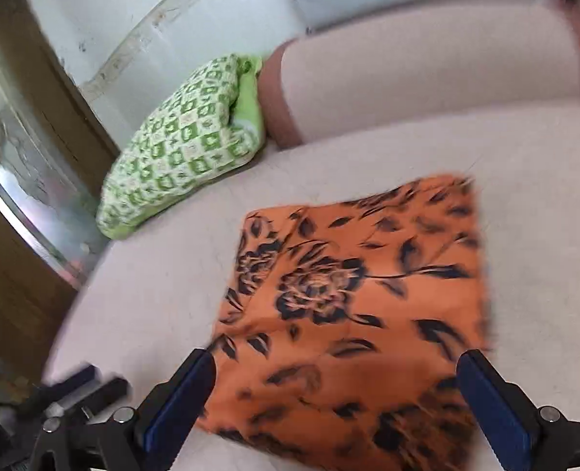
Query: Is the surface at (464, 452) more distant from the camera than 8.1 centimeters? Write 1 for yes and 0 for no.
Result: 1
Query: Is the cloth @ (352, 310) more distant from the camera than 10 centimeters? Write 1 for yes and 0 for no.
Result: 1
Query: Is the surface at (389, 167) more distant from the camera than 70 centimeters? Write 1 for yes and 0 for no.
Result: 0
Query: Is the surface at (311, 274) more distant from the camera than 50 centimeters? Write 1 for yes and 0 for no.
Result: 0
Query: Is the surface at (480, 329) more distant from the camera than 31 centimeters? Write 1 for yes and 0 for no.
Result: 0
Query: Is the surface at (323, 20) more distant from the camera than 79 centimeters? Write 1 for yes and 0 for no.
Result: 0
